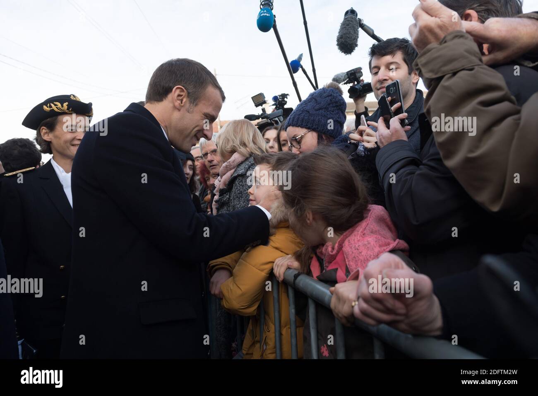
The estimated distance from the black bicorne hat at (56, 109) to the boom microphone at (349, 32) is 1.33 m.
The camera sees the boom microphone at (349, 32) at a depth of 2.37 m.
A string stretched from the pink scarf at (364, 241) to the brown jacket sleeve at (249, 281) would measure 0.47 m.
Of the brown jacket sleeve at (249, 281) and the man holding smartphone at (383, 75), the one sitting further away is the man holding smartphone.
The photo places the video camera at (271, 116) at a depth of 3.46 m.
